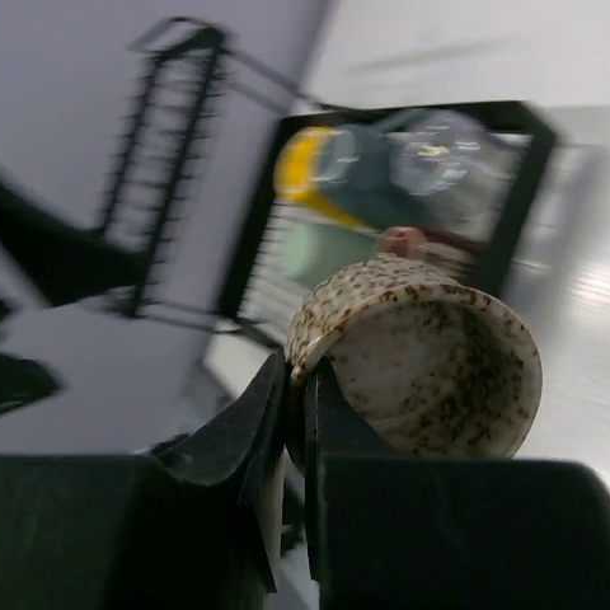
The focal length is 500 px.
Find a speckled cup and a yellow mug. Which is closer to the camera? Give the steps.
Speckled cup: at (439, 365), depth ≈ 16.8 cm
Yellow mug: at (295, 172), depth ≈ 51.7 cm
Depths: 16.8 < 51.7
Closer: speckled cup
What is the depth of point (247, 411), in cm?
9.6
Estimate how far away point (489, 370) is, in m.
0.16
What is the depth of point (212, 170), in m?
0.79
